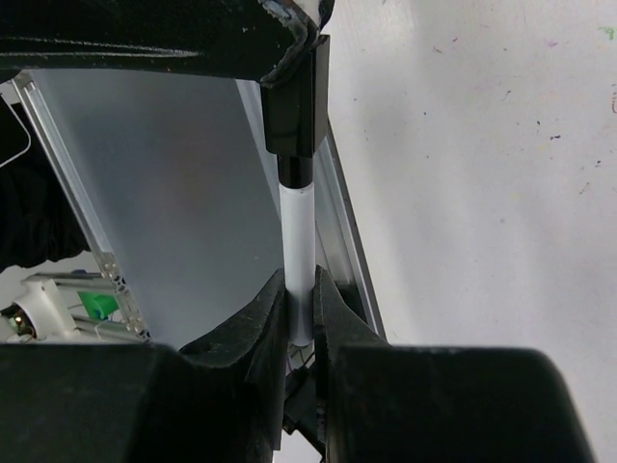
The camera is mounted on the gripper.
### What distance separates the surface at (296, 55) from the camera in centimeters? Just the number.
6.9

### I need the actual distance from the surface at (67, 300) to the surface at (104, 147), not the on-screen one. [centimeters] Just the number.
49.6

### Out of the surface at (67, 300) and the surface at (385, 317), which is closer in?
surface at (385, 317)

